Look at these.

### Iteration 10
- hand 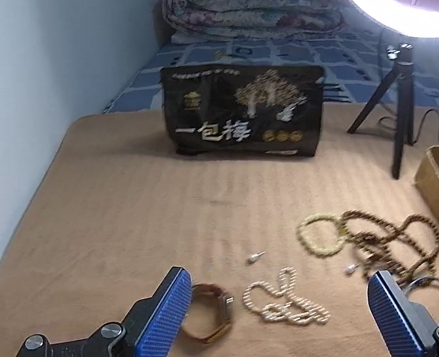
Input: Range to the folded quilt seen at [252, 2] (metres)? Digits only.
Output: 0.949
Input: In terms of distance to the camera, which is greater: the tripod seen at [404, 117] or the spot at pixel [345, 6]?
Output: spot at pixel [345, 6]
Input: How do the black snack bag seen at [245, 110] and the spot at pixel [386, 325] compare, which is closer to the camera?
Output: spot at pixel [386, 325]

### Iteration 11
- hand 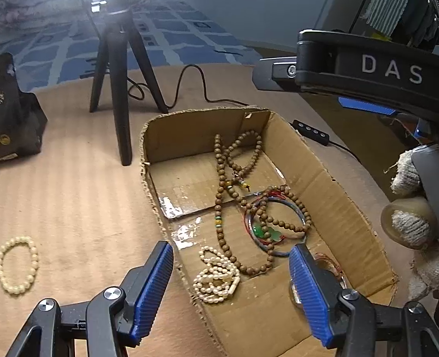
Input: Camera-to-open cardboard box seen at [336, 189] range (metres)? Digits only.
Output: 0.230
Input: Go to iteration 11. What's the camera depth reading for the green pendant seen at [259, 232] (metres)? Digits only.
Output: 0.239
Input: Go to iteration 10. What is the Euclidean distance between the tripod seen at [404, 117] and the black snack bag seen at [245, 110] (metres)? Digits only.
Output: 0.239
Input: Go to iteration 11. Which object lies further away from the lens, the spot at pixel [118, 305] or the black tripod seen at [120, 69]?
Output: black tripod seen at [120, 69]
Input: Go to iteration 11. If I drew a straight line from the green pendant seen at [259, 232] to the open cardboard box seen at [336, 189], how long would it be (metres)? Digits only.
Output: 0.094
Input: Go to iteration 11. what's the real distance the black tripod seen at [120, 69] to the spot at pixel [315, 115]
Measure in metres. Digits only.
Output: 0.375
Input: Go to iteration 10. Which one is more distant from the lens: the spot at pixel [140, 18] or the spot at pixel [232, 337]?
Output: spot at pixel [140, 18]
